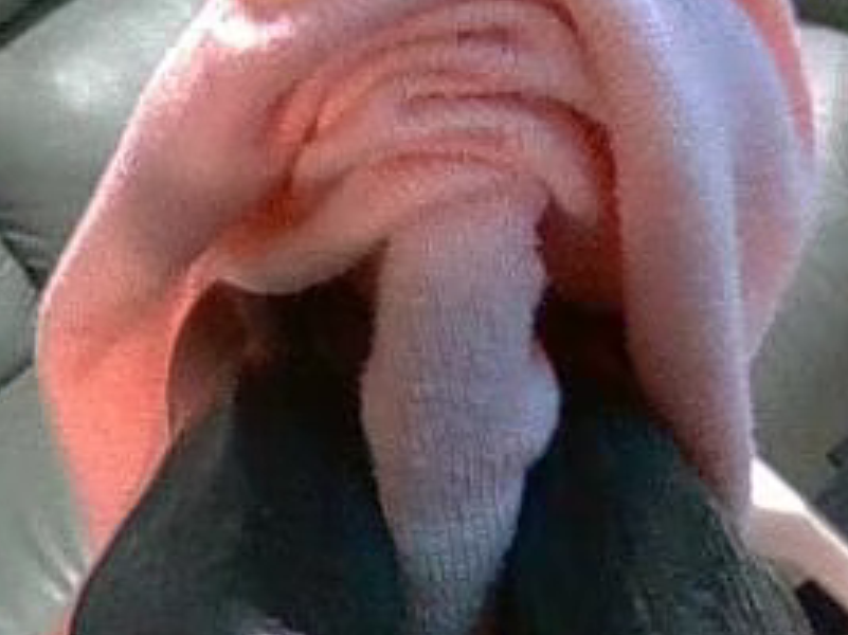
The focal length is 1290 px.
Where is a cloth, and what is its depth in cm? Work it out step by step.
Pixel: (487, 68)
Opposite edges: (135, 114), (746, 382)
Size in pixels = sqrt((746 - 135)^2 + (382 - 114)^2) = 667 px
Physical size: about 4.1 cm
Distance = focal length * physical size / size in pixels = 1290 * 4.1 / 667 = 7.9 cm
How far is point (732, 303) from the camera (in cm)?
7.5
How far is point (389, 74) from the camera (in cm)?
7.4
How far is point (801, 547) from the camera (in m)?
0.267
